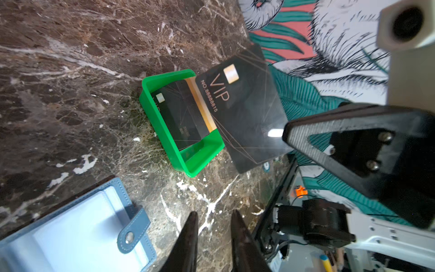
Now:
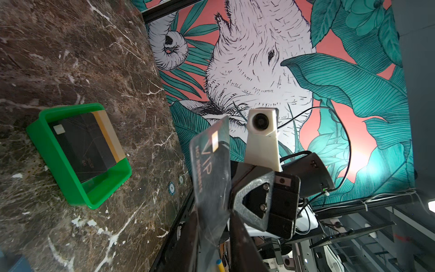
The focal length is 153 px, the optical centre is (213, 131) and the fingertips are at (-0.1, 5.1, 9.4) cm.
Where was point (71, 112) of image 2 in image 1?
[168, 79]
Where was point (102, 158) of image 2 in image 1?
[197, 127]
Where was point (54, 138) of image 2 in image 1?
[155, 105]
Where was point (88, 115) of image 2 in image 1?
[181, 82]
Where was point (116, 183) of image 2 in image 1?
[211, 154]
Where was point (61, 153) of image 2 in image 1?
[161, 120]
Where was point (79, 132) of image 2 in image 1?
[176, 100]
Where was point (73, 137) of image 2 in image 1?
[172, 105]
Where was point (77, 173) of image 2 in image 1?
[175, 140]
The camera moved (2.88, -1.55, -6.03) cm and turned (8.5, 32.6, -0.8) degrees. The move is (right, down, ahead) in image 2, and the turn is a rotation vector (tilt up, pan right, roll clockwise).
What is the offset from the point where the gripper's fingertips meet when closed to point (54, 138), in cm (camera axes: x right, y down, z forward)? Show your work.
In image 1: (155, 105)
Lens distortion: small
Corrected for the turn = (155, 105) rotated by (-8.5, -32.6, 0.8) degrees = (11, 119)
Disparity in x = 11 - 54 = -43 px
Pixels from centre = 11 - 213 = -202 px
Depth = (focal length * move right - pixels from centre * move ahead) / disparity = (153 * 2.88 - (-202) * (-6.03)) / (-43) = (440.64 - 1218.06) / (-43) = -777.42 / (-43) = 18.1 cm
Right of the camera = (x - centre x) * depth / focal length = (54 - 213) * 18.1 / 153 = -18.8 cm
Down from the camera = (y - centre y) * depth / focal length = (138 - 131) * 18.1 / 153 = 0.8 cm
From the fingertips = (right, down, depth) - fingertips = (-18.8, 0.8, 18.1) - (-0.1, 5.1, 9.4) = (-18.7, -4.3, 8.7) cm
Is that point where the fingertips would close? no
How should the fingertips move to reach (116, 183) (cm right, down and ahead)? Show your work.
In image 1: (211, 154)
Lens distortion: small
Corrected for the turn = (211, 154) rotated by (-8.5, -32.6, 0.8) degrees = (109, 185)
Disparity in x = 109 - 116 = -7 px, too small to triangulate
Depth ~ 25.3 cm
Right of the camera ~ -16.0 cm
Down from the camera ~ 8.2 cm
From the fingertips = (right, down, depth) - fingertips = (-16.0, 8.2, 25.3) - (-0.1, 5.1, 9.4) = (-15.9, 3.1, 15.9) cm
Is that point where the fingertips would close? no
